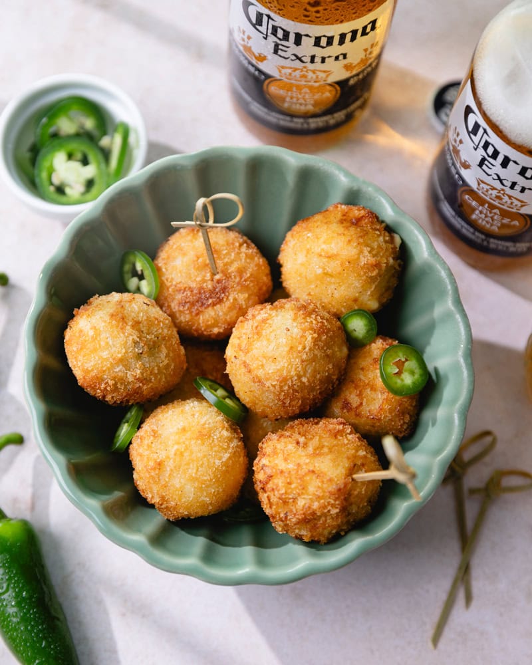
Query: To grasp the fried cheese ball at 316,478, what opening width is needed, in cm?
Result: It's about 4.6cm across.
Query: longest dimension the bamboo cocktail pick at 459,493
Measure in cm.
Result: Somewhere around 7.5cm.
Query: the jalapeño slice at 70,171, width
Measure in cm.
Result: It measures about 3.1cm.
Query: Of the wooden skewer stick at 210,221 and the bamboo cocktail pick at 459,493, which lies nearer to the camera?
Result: It's the wooden skewer stick.
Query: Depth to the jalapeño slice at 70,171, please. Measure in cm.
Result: 50.6cm.
